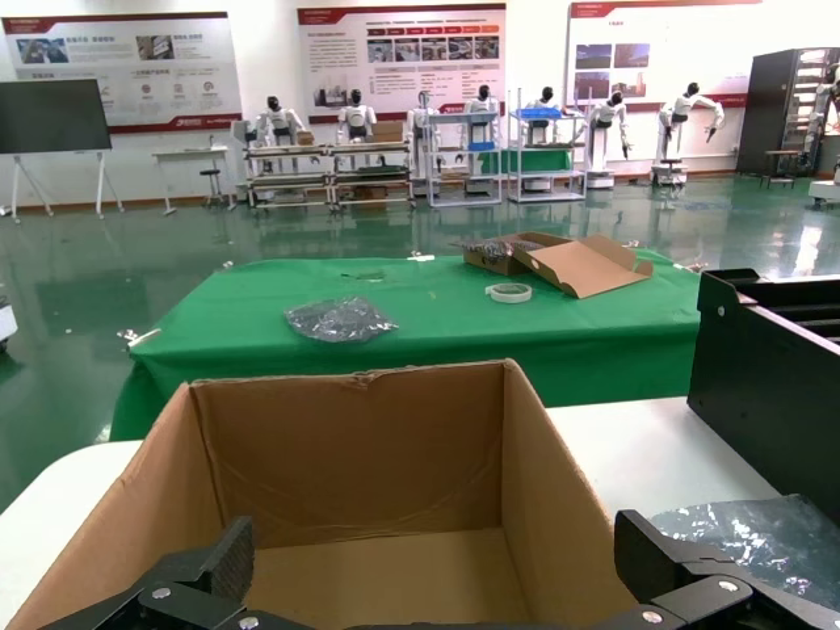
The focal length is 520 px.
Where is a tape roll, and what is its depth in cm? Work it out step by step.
Position in the image: (507, 292)
Opposite edges: (486, 293), (532, 293)
Span in the image = 532 − 486 = 46 px
Physical span ≈ 9.3 cm
Distance = focal length × physical span / span in the image = 520 × 9.3 / 46 = 105.1 cm
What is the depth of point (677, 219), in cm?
516.0
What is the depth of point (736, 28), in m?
6.708
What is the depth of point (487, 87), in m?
6.531
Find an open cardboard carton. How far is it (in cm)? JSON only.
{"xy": [566, 260], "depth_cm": 115.7}
